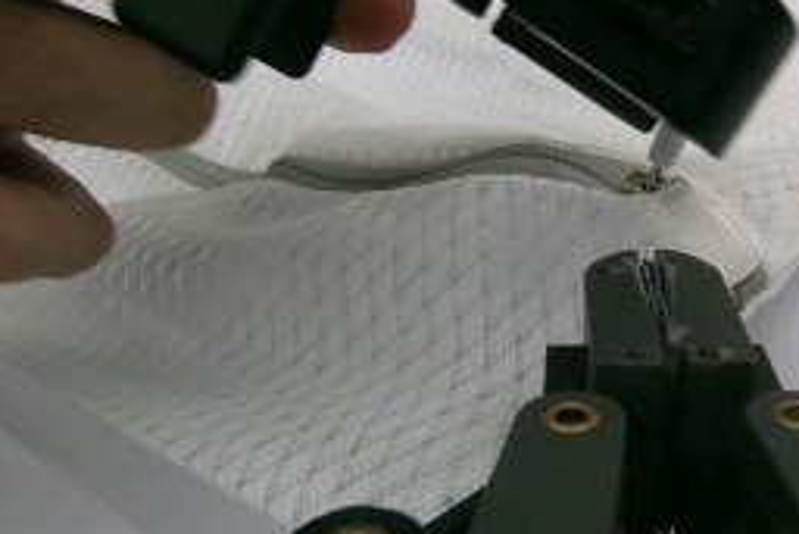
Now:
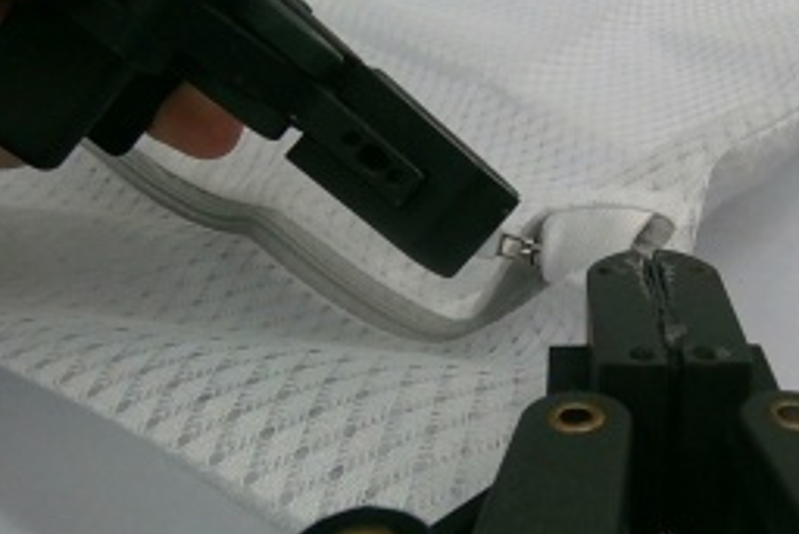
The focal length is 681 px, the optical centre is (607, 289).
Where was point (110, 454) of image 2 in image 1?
[150, 463]
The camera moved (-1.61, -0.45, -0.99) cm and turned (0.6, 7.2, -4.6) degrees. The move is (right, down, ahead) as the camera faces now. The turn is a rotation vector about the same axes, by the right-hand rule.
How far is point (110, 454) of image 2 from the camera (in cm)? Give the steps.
In image 1: (150, 463)
Lens distortion: small
Corrected for the turn = (150, 463) rotated by (-0.6, -7.2, 4.6) degrees = (-3, 444)
Parallax in x = -3 − 110 = -113 px
Pixels from centre = -3 − 607 = -610 px
Depth = (focal length × move right − pixels from centre × move ahead) / parallax = (681 × (-1.61) − (-610) × (-0.99)) / (-113) = (-1096.41 − 603.9) / (-113) = -1700.31 / (-113) = 15.0 cm
